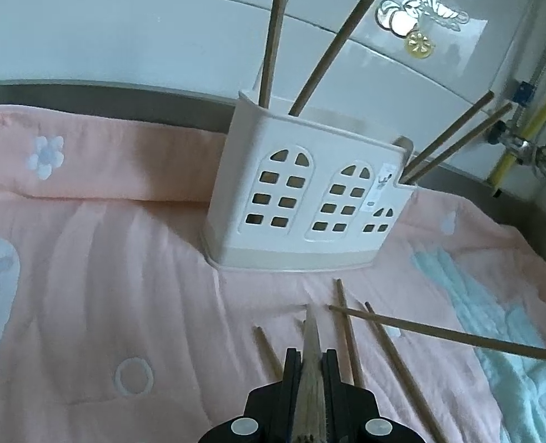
- In this picture, how far from the camera is the point at (86, 403)? Reply in plain English.
- It's about 6.1 inches away.
- Camera-to-point at (226, 268) range? Reply in plain English.
- It's about 11.7 inches away.
- Estimate the camera's range to the point at (462, 397). Reply in plain English.
- Maybe 9.2 inches.
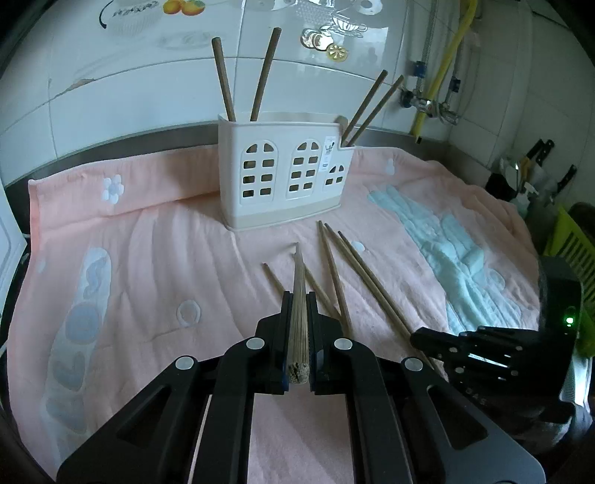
- In this picture, how far from the camera is the point at (280, 83)? Reply in plain English.
- It's about 12.5 inches away.
- Camera-to-point at (454, 196) range? Reply in plain English.
- It's about 19.2 inches away.
- Estimate the camera's range to the point at (382, 301). Reply in plain English.
- Maybe 9.4 inches.
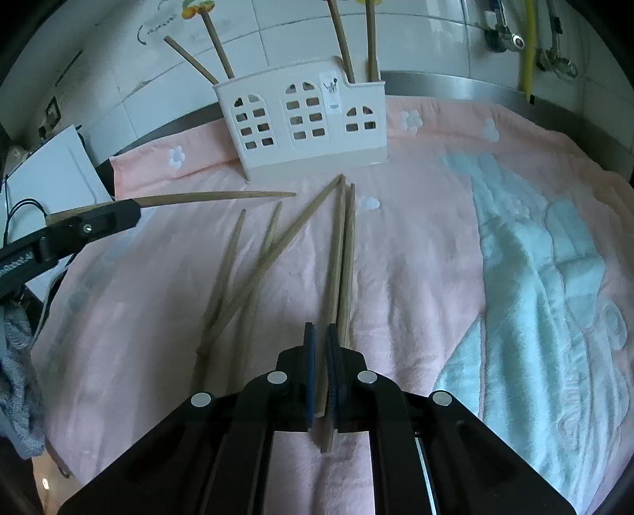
- In this picture, how far from the camera is the point at (178, 298)? Reply in plain English.
- It's about 7.3 inches away.
- Camera-to-point at (235, 363) range? Reply in plain English.
- It's about 5.5 inches away.
- Estimate the camera's range to the point at (438, 393). Reply in plain English.
- Maybe 2.6 inches.
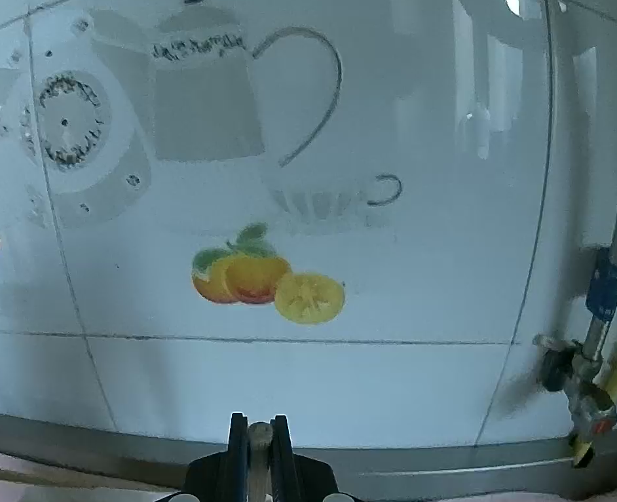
- In this picture, how far from the camera is the point at (48, 54)? Reply in plain English.
- It's about 8.0 inches away.
- Camera-to-point at (198, 404) range? Reply in plain English.
- It's about 11.8 inches away.
- Estimate the camera's range to the point at (584, 305). Reply in plain English.
- Maybe 10.2 inches.
